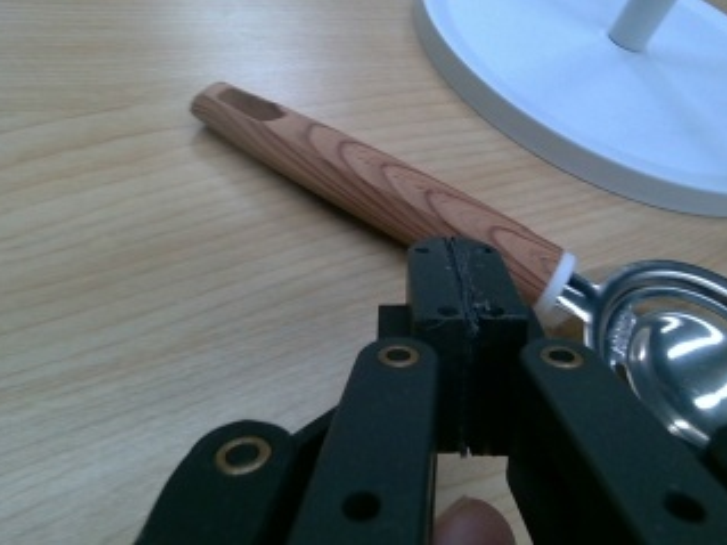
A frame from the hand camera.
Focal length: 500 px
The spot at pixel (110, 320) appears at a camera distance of 0.117 m.
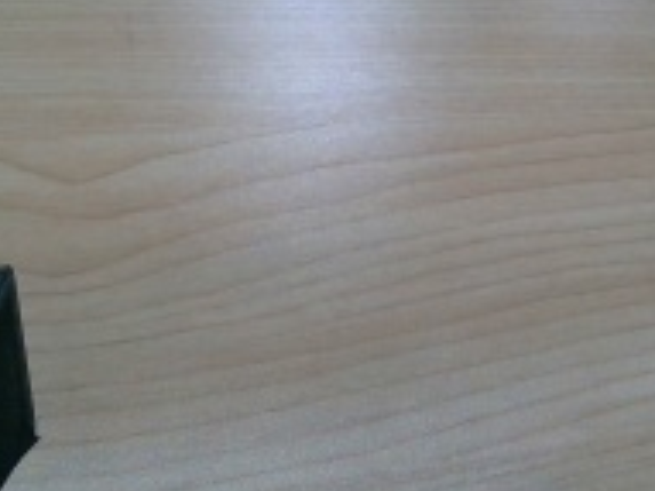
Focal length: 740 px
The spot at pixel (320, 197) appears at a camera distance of 0.159 m.
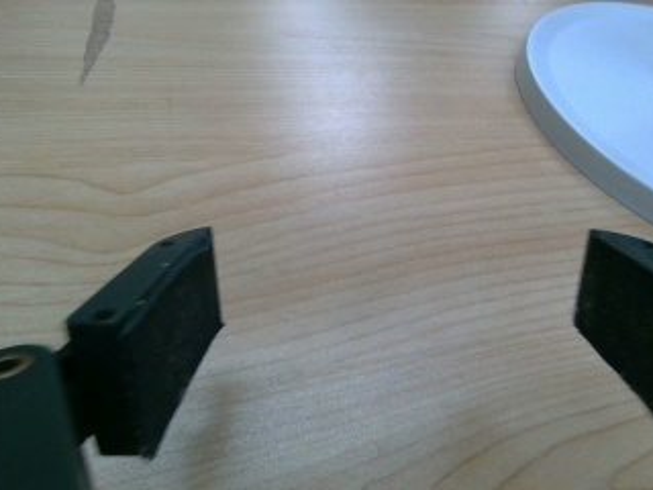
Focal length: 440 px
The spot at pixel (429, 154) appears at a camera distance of 0.178 m.
